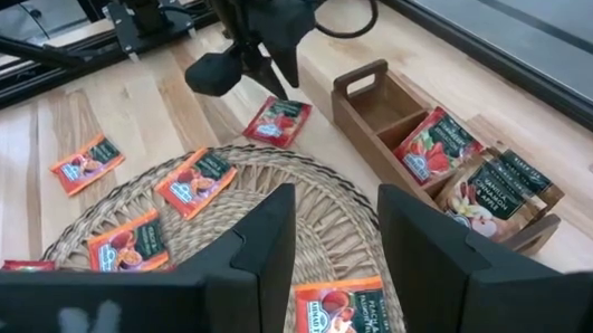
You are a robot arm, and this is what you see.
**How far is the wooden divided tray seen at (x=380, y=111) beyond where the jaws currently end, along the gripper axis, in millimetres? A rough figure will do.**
331 millimetres

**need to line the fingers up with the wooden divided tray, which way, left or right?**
Right

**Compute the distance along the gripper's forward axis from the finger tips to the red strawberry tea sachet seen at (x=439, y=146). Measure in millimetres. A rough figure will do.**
230 millimetres

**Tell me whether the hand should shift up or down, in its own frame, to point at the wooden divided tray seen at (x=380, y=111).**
Down

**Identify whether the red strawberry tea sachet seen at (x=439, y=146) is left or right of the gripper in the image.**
Right

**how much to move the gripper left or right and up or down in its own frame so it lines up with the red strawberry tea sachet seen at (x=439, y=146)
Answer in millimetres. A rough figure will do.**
121 millimetres to the right, 80 millimetres down

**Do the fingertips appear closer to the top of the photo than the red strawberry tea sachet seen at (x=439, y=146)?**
No

